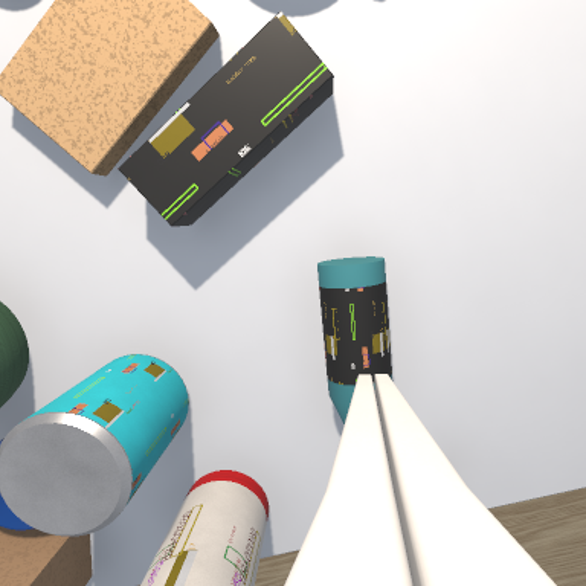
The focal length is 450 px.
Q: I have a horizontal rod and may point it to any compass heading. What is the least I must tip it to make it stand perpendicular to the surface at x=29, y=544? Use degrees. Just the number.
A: 0
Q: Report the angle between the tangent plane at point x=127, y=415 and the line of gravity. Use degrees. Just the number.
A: 0
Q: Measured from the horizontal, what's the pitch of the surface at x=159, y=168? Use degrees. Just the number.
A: 0
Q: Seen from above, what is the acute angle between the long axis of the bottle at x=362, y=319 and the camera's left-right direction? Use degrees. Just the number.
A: 84
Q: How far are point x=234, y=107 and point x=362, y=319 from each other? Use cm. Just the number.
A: 15.3
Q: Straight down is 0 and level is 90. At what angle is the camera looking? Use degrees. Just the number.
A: 11
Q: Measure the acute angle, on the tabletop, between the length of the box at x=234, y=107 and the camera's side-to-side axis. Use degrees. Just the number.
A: 42
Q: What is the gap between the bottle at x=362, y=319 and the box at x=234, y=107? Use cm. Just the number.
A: 7.9
